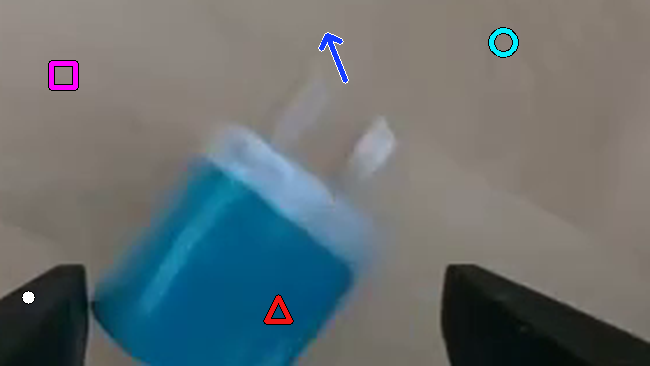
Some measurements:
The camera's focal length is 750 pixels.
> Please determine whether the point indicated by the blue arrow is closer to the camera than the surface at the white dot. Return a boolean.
false
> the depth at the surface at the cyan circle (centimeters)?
The depth is 15.0 cm.
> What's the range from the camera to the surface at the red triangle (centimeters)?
It's roughly 11.1 cm from the lens.
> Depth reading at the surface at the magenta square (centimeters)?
Close to 12.2 cm.
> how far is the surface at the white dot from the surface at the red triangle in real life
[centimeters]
It's about 3.7 cm.
